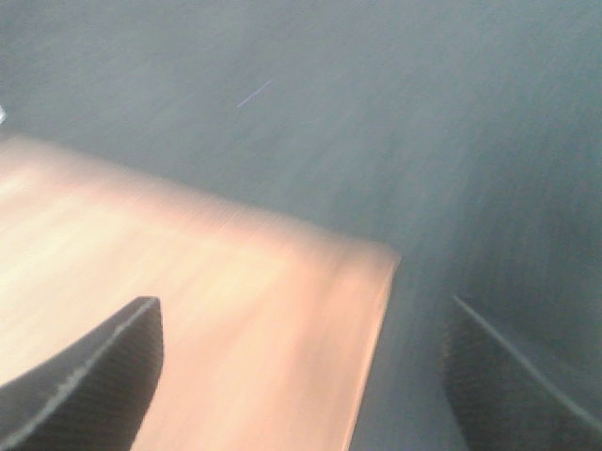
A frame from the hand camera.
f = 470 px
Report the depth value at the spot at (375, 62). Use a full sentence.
The distance between the camera and the spot at (375, 62) comes out to 29.8 cm.
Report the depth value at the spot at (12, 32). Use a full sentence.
The distance between the camera and the spot at (12, 32) comes out to 31.5 cm.
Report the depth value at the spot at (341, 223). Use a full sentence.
The distance between the camera and the spot at (341, 223) comes out to 26.1 cm.
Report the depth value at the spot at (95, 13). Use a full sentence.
The distance between the camera and the spot at (95, 13) comes out to 31.7 cm.
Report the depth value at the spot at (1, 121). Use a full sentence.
The distance between the camera and the spot at (1, 121) comes out to 29.0 cm.
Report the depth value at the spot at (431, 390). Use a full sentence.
The distance between the camera and the spot at (431, 390) comes out to 23.4 cm.
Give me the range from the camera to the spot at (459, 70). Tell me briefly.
The camera depth at the spot at (459, 70) is 29.3 cm.
